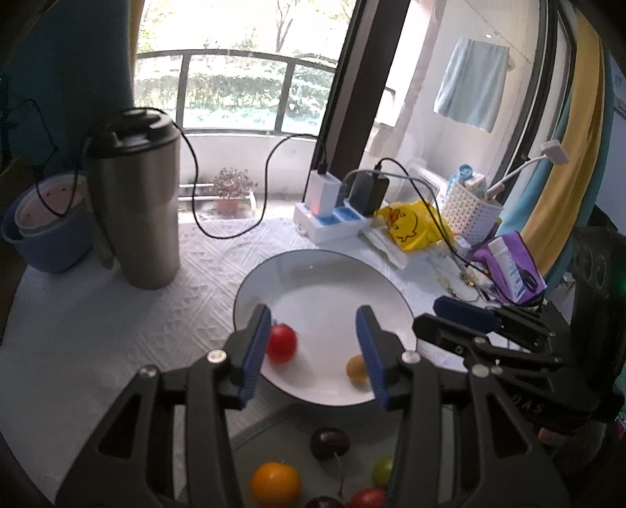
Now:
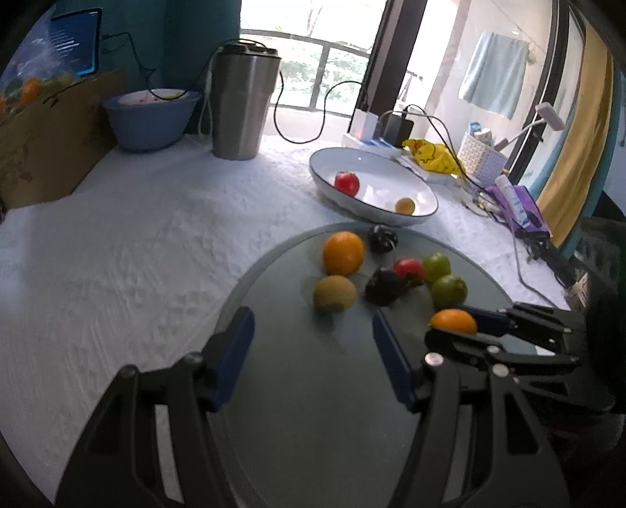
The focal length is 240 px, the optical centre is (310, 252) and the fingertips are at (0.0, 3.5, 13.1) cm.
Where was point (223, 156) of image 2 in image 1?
[134, 283]
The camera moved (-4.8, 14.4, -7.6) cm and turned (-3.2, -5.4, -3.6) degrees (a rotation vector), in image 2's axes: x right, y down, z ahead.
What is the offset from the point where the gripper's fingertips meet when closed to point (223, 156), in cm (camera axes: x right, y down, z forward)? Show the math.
Match in image 1: (134, 283)
Lens distortion: too large to triangulate
Estimated depth ≈ 29.7 cm
Right of the camera ≈ -12.1 cm
Down from the camera ≈ -13.3 cm
From the fingertips = (right, down, depth) - fingertips = (-12.1, -13.3, 29.7) - (0.0, 3.5, 13.1) = (-12.1, -16.8, 16.6) cm
If I closed now, would that point be between the fingertips? no
